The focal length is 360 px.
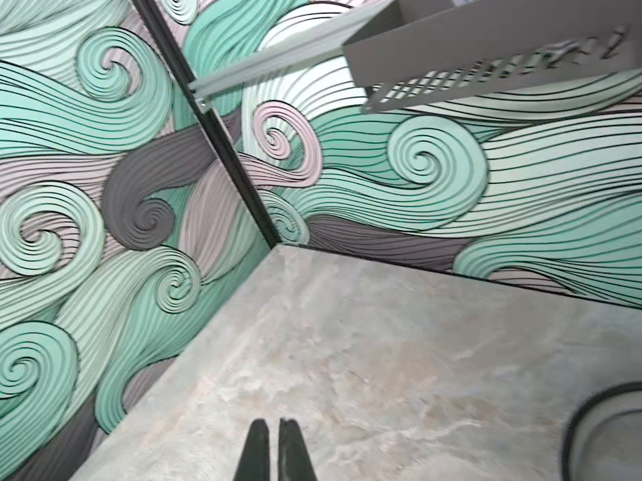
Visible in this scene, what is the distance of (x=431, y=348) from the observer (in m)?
0.53

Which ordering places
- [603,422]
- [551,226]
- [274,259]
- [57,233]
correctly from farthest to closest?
1. [274,259]
2. [57,233]
3. [551,226]
4. [603,422]

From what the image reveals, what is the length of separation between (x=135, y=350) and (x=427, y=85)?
699mm

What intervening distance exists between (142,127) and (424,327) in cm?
61.2

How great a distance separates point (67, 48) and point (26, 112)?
0.416 ft

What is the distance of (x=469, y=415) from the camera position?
1.470 ft

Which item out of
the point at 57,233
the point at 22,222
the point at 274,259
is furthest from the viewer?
the point at 274,259

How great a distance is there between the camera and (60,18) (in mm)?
544

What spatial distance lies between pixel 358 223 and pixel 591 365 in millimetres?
385

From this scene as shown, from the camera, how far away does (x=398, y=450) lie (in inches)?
17.50

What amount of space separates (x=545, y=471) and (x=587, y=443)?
0.161 ft

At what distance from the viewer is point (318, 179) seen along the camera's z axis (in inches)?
27.68

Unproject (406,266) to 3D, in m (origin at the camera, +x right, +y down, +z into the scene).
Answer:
(0.152, 0.044, 0.690)

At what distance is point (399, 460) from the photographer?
1.429ft

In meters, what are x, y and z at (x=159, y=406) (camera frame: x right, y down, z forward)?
(-0.300, 0.287, 0.630)

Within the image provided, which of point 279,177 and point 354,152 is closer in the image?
point 354,152

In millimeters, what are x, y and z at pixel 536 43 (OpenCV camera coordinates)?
(130, -115, 240)

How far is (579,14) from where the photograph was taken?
0.726 feet

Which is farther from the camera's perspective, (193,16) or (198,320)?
(198,320)

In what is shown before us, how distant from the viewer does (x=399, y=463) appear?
433 millimetres

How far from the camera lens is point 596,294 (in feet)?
1.70

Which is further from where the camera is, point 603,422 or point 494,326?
point 494,326

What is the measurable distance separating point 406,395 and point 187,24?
679mm
